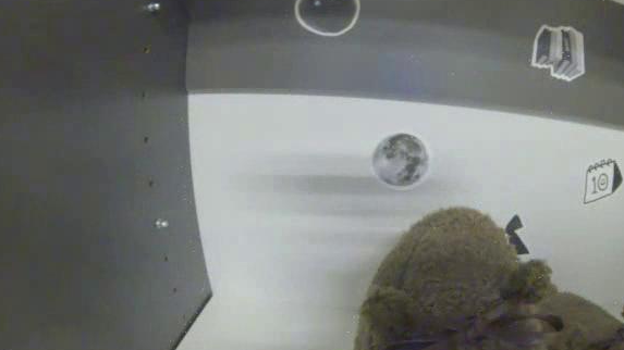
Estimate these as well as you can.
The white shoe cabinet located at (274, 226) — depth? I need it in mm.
The camera is 272 mm from the white shoe cabinet located at (274, 226).

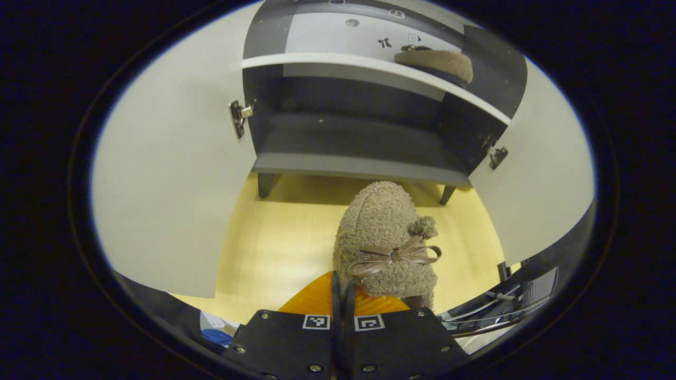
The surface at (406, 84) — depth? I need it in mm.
The camera is 331 mm from the surface at (406, 84).

